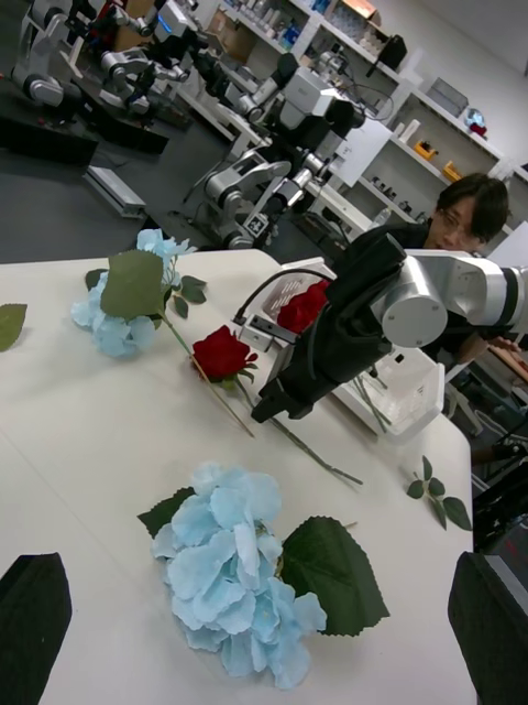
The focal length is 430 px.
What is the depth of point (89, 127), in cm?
317.8
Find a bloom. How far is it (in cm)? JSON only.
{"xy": [220, 556], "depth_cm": 33.1}
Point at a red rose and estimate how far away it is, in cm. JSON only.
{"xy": [222, 354], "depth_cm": 57.5}
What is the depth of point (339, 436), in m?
0.694
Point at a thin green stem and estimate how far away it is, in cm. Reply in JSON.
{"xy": [217, 394], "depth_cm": 57.5}
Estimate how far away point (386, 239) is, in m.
0.448
